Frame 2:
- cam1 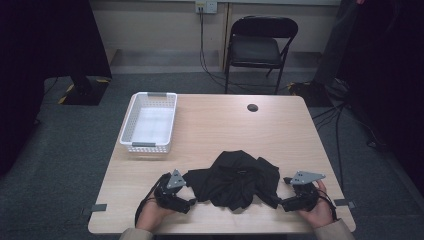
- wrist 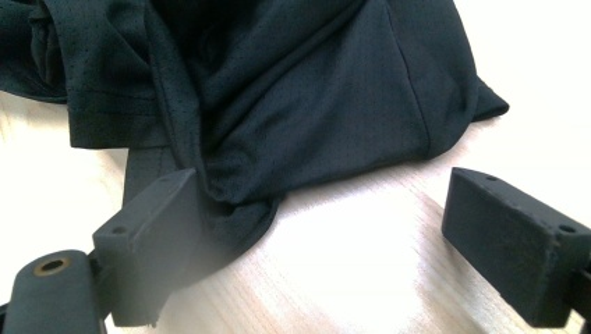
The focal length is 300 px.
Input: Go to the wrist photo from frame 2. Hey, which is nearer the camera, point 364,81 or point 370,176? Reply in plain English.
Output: Measured from the camera, the closer of point 364,81 and point 370,176 is point 364,81.
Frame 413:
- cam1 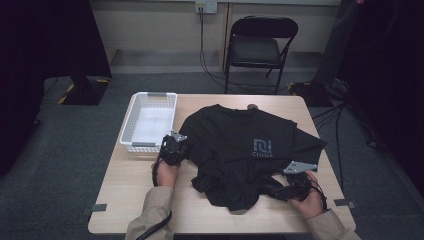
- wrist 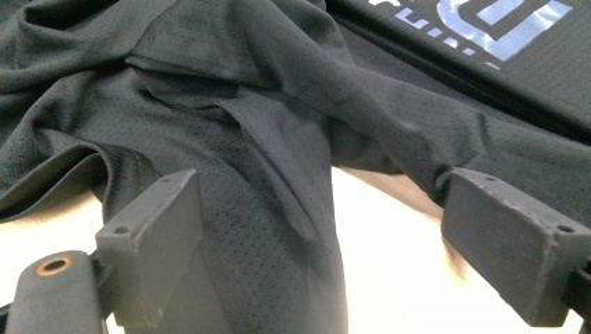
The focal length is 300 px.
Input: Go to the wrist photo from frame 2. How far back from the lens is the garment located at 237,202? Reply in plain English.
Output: From the lens, the garment located at 237,202 is about 11.6 cm away.
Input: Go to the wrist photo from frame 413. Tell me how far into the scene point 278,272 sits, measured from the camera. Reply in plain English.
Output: In camera coordinates, point 278,272 has a depth of 9.0 cm.
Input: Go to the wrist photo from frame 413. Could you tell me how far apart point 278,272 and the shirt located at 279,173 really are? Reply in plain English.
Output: A string stretched from point 278,272 to the shirt located at 279,173 would measure 3.0 cm.
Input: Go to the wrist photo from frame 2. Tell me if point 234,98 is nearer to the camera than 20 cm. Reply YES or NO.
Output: YES.
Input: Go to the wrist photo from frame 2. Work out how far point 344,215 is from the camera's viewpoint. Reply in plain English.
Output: From where the picture was taken, point 344,215 is about 12.7 cm away.
